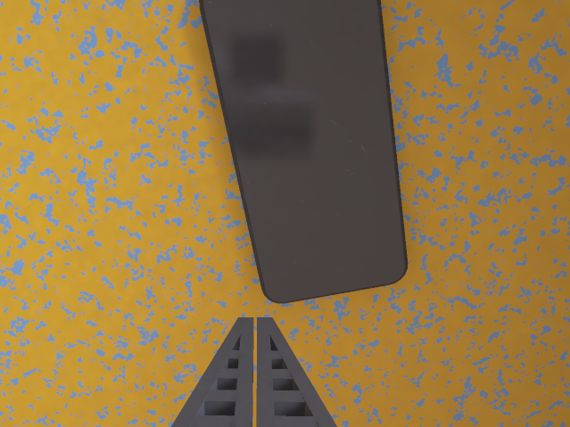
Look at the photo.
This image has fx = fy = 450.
(1) In the photo, does the phone located at (x=310, y=141) appear to the left of the hand? True or false?
Solution: false
(2) If the end effector travels 260 millimetres straight along where it's pointed, does it stop short of the phone located at (x=310, y=141)? True or false?
Solution: false
(3) Is point (x=569, y=185) left or right of the gripper, and by how much? A rough figure will do. Say it as you would aloud.
Solution: one hundred fifty millimetres to the right
(4) Operator question: how far should I jog the arm left/right and up/down to center on point (x=371, y=120)? A rough figure will do. Say it as you would aloud.
Solution: fifty-one millimetres to the right, thirty-six millimetres up
(5) Is point (x=569, y=185) beyond where the jaws end up after a 150 millimetres advance along their pointing direction? True or false?
Solution: false
(6) Along the direction of approach, how far does point (x=167, y=270) lie ahead of the tips? A rough figure will do. Say it as you would aloud.
Solution: one hundred twenty millimetres
(7) Is the pointing axis of your fingers within 40 millimetres of point (x=167, y=270)? True or false?
Solution: false
(8) Give the up/down error between the gripper's forward axis and the phone located at (x=310, y=141), measured in the wrist camera view. A rough figure will do. Say it as you would aloud.
Solution: twenty-seven millimetres up
